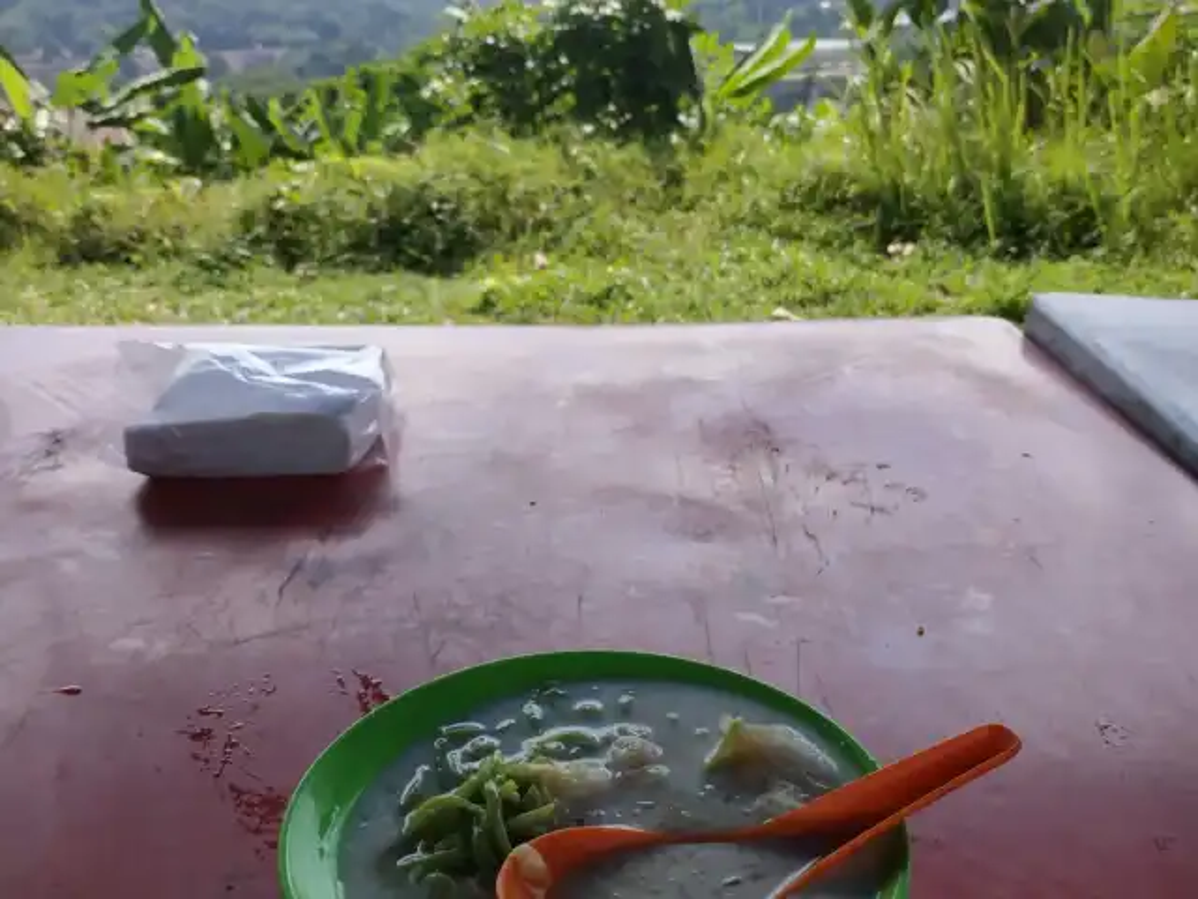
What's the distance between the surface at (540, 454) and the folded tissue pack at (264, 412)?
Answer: 0.17 m
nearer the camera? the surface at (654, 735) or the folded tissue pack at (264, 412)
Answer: the surface at (654, 735)
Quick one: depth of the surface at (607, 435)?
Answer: 1.29 m
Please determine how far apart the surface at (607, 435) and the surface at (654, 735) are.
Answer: 0.39 m
